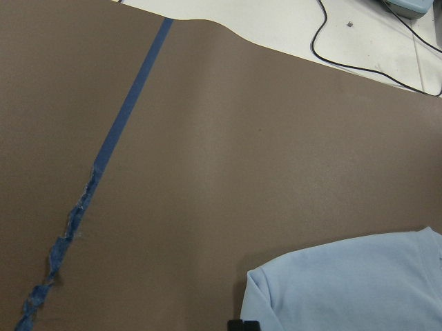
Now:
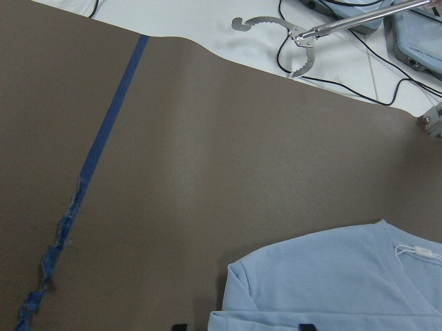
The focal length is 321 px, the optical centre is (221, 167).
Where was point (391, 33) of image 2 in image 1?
[441, 17]
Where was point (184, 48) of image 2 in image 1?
[210, 31]
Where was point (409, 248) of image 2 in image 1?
out of view
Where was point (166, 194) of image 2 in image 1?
[184, 187]
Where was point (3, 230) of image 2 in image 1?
[13, 219]
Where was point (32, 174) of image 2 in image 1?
[45, 161]
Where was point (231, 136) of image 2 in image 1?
[257, 127]
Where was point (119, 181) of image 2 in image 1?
[134, 172]
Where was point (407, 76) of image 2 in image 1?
out of view
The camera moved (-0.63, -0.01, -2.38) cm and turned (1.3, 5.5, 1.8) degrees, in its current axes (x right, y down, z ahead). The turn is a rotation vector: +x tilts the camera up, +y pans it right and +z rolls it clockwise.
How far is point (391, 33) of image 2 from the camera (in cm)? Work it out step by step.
Match in image 1: (441, 17)
Lens distortion: small
With the camera's turn undone = (441, 17) rotated by (-1.3, -5.5, -1.8) degrees = (392, 28)
Parallax in y = 28 − 33 = -5 px, too small to triangulate
Estimated depth ≈ 73.4 cm
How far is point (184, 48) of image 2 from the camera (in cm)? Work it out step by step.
Match in image 1: (210, 31)
Lens distortion: small
With the camera's turn undone = (210, 31) rotated by (-1.3, -5.5, -1.8) degrees = (175, 39)
Parallax in x = 175 − 184 = -9 px, too small to triangulate
Estimated depth ≈ 37.0 cm
